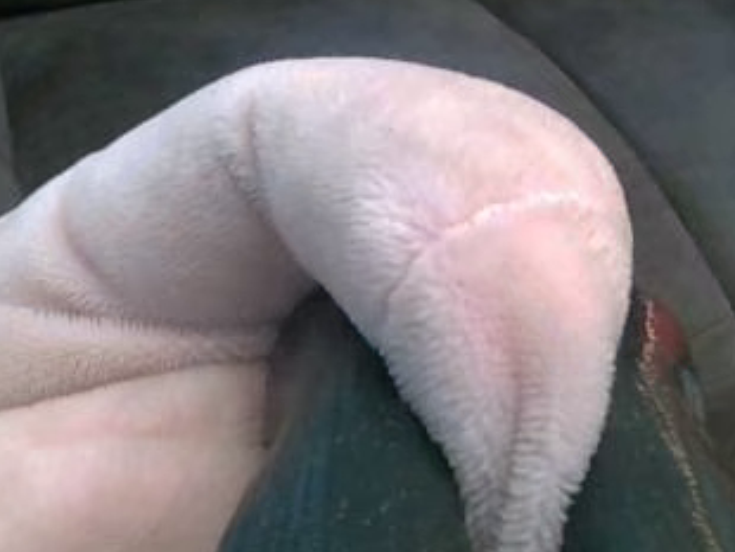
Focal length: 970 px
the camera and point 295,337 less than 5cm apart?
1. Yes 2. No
2.
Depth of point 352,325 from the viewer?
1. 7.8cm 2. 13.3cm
1.
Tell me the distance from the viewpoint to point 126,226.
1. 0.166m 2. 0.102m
2.
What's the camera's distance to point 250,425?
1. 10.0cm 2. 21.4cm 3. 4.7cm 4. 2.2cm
1.
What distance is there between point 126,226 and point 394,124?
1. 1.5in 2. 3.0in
1.
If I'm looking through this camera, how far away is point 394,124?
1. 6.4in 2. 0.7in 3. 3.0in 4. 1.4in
3.
